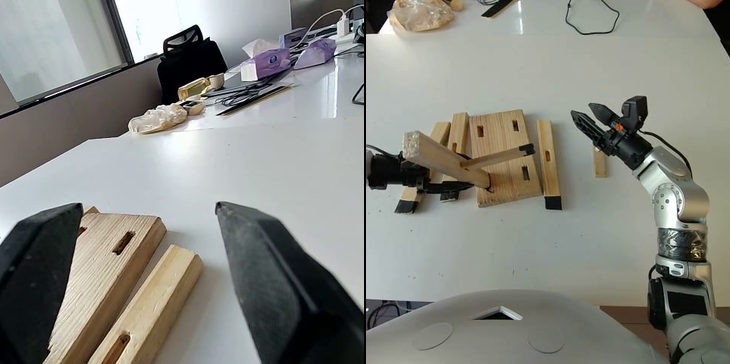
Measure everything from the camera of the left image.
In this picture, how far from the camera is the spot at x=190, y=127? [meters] Around 0.654 m.
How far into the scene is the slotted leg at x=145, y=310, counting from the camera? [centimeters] Looks like 17.5 cm.
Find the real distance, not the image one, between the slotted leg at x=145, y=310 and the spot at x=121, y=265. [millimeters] That's roughly 58 mm.
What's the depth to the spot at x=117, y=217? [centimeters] Roughly 30.2 cm.
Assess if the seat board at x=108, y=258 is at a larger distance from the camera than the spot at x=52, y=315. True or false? True.
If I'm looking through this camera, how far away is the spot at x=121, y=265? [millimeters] Roughly 220 mm.
